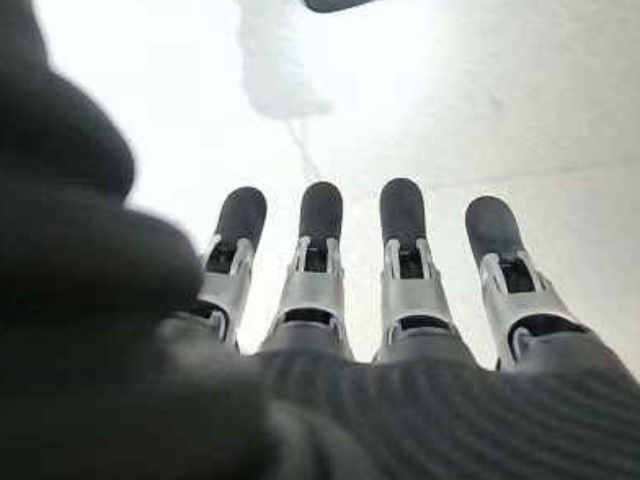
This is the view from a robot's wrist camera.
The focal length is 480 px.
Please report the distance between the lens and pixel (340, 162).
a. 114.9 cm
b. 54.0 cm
b
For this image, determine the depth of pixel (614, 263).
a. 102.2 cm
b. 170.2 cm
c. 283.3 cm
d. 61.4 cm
d
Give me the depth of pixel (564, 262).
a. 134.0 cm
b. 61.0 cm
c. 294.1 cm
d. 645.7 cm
b
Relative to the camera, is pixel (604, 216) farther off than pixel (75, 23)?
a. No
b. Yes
b
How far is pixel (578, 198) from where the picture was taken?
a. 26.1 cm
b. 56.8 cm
b
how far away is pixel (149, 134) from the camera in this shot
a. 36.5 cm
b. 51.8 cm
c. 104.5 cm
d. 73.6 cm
b
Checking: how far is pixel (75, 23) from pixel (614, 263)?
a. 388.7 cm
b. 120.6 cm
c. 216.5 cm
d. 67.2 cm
d
